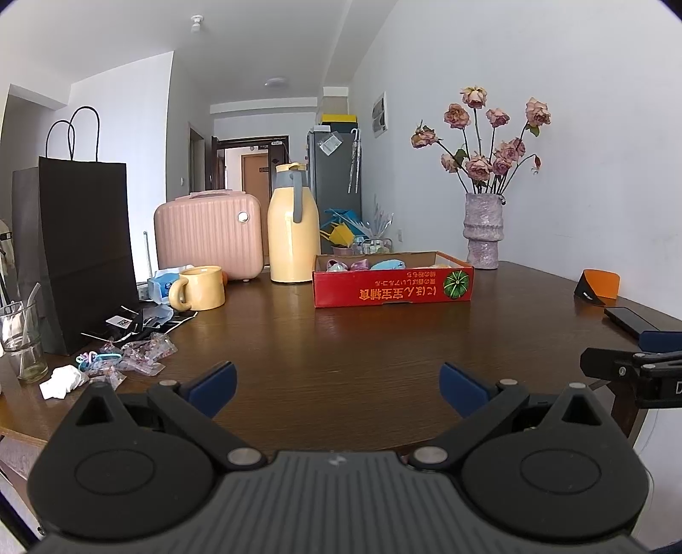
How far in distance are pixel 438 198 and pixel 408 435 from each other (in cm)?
159.1

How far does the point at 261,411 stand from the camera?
288 mm

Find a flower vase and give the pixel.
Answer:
[484, 237]

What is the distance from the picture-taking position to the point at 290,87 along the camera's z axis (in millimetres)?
3692

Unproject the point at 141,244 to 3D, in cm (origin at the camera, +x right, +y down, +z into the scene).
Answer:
(-188.1, -39.6, 259.6)

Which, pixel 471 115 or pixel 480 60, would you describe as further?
pixel 471 115

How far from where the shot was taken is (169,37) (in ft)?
6.256

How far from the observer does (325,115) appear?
3234 millimetres

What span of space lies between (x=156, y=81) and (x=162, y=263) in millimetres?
2755

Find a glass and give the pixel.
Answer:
[21, 337]

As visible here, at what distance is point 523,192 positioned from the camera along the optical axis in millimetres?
949

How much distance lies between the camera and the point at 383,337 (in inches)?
18.02

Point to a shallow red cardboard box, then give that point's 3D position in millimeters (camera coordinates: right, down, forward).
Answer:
(392, 284), at (100, -4, 592)

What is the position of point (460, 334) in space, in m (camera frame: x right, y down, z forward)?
(0.182, 0.073, 0.450)

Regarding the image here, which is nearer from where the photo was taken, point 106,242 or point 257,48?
point 106,242

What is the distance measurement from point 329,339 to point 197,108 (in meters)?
4.139

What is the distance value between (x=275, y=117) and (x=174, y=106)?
84.48 inches

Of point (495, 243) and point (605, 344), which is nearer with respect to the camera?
point (605, 344)

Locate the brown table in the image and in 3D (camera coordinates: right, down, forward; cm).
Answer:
(341,354), at (0.3, 8.9, 40.8)

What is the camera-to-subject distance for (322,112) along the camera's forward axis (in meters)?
3.755

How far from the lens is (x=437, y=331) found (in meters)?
0.466

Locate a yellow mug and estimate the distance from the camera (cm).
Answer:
[200,288], 58.8 cm
